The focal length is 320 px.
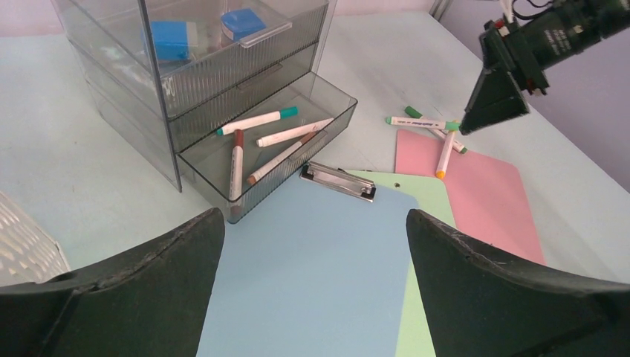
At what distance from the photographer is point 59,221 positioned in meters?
0.32

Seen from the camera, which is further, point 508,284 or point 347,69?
point 347,69

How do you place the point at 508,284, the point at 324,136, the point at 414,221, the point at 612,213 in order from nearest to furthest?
the point at 508,284, the point at 414,221, the point at 324,136, the point at 612,213

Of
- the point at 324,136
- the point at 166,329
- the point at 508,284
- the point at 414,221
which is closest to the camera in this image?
the point at 508,284

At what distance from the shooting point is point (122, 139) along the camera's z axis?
395 mm

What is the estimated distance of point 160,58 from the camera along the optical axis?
1.070 feet

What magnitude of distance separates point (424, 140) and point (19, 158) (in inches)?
21.11

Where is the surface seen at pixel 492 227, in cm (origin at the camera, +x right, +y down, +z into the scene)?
(24.4, 6.7, 44.1)

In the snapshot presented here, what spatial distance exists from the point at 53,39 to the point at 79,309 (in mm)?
577

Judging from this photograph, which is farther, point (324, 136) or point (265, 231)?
point (324, 136)

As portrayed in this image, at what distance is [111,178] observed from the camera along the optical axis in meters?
0.36

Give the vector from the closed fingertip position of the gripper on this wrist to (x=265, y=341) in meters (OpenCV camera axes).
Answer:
(-0.046, 0.135, 0.150)

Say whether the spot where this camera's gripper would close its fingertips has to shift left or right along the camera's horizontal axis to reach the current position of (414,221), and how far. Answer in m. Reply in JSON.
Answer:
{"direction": "right", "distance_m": 0.044}

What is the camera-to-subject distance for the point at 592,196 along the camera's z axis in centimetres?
53.8

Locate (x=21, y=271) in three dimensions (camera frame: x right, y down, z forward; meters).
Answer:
(-0.170, 0.053, 0.183)

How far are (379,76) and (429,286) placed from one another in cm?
53.8

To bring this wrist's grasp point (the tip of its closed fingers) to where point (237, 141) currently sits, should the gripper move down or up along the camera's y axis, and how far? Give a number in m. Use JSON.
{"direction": "up", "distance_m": 0.066}

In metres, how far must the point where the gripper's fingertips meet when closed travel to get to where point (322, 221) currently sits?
0.23

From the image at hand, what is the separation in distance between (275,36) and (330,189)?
0.19m

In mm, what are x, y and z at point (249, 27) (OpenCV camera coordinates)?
(-77, -175, 366)

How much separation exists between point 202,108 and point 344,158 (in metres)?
0.21

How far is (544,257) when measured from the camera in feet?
1.42

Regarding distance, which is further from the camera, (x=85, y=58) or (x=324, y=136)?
(x=324, y=136)

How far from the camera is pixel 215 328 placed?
297 mm

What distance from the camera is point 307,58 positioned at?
1.410 ft

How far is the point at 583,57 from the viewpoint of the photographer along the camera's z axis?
2.003ft

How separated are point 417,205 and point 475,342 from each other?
0.34m
